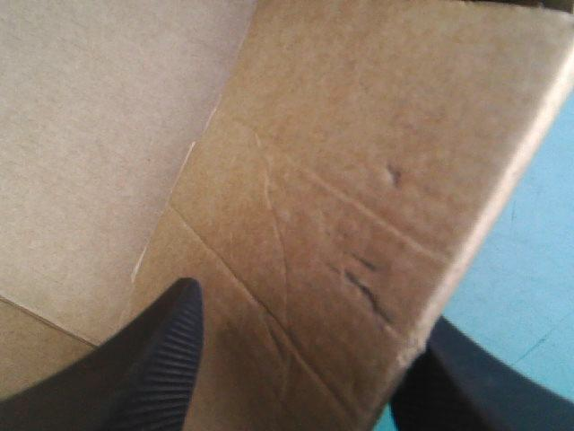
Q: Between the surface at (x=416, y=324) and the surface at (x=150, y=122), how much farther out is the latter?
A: 10.3 cm
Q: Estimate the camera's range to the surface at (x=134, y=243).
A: 19.7 cm
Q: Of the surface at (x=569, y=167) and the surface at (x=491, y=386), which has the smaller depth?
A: the surface at (x=491, y=386)
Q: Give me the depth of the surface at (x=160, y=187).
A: 19.2 cm
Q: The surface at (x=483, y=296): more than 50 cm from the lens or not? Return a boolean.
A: false
